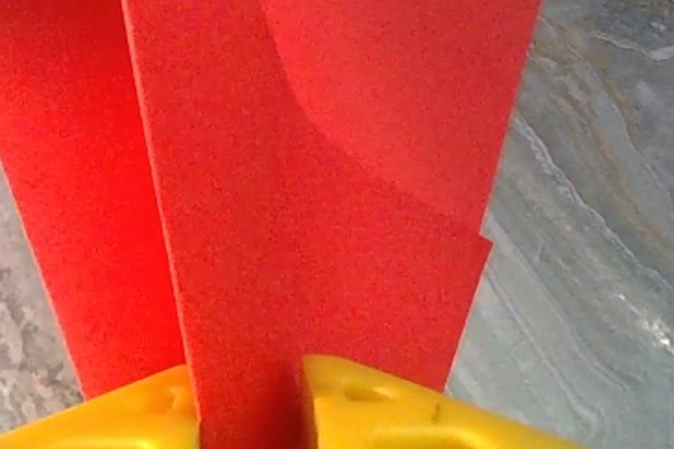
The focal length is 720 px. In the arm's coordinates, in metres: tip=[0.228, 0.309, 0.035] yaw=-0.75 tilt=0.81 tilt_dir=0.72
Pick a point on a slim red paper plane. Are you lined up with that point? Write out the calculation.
Slim red paper plane: at (248, 67)
Spot straight below the gripper: (261, 395)
Gap right in the picture ≈ -0.002 m
Gap up in the picture ≈ 0.043 m
Picture right, in the arm's axes = (cos(yaw), sin(yaw)) = (cos(-0.75), sin(-0.75)) = (0.732, -0.682)
Picture up, in the arm's axes = (-sin(yaw), cos(yaw)) = (0.682, 0.732)
Move = gap right * picture right + gap up * picture up = -0.002 * (0.732, -0.682) + 0.043 * (0.682, 0.732) = (0.028, 0.033) m
Target = tip + move = (0.228, 0.309) + (0.028, 0.033) = (0.256, 0.342) m
Length of the move = sqrt(0.028^2 + 0.033^2) = 0.043 m
Lined up (within 0.02 m)? 0.043 >= 0.02, so no
